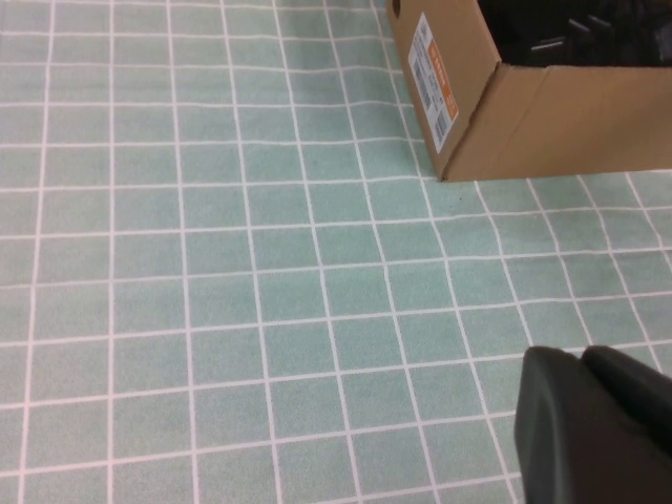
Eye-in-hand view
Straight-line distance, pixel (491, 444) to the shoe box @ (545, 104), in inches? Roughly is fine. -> 9 in
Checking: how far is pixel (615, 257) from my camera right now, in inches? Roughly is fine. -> 19 in
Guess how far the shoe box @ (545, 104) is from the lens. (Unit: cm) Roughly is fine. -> 43 cm
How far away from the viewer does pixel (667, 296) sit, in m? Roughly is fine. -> 0.47 m
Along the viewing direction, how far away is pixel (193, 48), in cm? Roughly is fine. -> 53 cm
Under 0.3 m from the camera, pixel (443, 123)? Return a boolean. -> False
